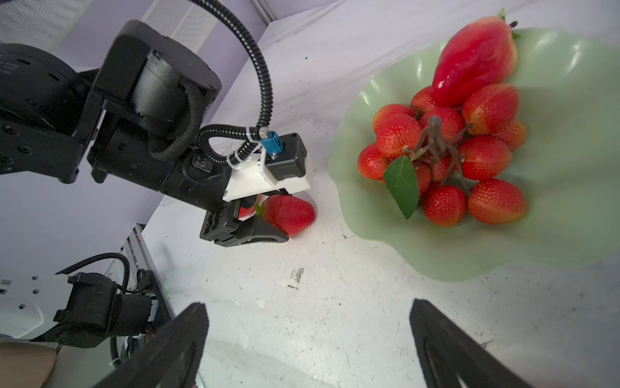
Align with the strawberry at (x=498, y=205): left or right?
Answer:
right
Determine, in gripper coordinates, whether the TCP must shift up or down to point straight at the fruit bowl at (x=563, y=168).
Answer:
up
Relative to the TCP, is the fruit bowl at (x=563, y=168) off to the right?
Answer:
yes
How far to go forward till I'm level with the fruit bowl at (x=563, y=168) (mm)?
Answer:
93 millimeters
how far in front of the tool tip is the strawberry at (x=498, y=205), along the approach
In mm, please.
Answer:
83 millimeters
